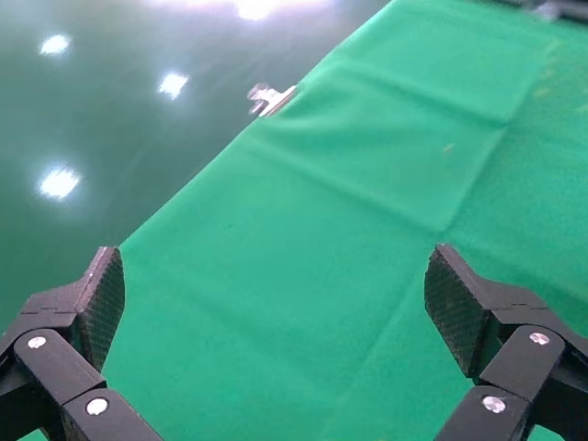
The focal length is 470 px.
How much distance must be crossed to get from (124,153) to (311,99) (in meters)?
0.31

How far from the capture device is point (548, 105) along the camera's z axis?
0.82 m

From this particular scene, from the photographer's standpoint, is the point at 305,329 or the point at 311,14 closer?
the point at 305,329

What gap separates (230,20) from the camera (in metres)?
0.91

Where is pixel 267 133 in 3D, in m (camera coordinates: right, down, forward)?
(-0.041, -0.132, 0.721)

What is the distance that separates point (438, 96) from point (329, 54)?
20.2 cm

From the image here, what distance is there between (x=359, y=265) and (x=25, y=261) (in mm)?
410

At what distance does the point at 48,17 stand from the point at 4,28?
0.265ft

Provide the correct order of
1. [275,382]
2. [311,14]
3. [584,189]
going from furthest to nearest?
[311,14] > [584,189] > [275,382]

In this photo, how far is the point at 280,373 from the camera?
0.50 m

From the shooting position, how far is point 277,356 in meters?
0.51

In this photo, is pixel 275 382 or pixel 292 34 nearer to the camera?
pixel 275 382

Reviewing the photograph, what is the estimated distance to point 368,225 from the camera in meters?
0.63

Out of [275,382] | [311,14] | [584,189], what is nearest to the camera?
[275,382]

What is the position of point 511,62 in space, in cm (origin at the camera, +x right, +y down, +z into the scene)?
(38.0, -27.9, 88.7)

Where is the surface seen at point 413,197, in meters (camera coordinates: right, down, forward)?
(0.161, -0.031, 0.669)

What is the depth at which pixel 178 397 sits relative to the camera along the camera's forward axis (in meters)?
0.47

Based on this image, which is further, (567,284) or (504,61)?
(504,61)

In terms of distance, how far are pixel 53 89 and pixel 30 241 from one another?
30.3cm

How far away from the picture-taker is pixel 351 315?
0.55 metres

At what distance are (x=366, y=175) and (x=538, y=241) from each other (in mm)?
234

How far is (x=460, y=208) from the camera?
0.66m

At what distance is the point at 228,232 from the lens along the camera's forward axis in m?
0.60
